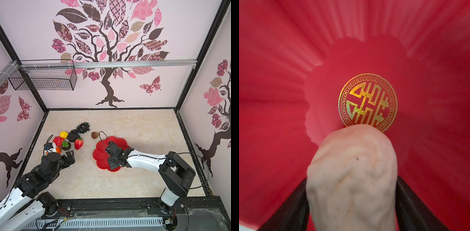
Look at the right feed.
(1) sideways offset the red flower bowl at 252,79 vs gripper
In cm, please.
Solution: left 8.7
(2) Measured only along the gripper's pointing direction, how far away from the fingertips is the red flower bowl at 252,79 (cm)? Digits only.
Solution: 4.7
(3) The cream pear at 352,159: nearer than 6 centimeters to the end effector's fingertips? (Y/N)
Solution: Y
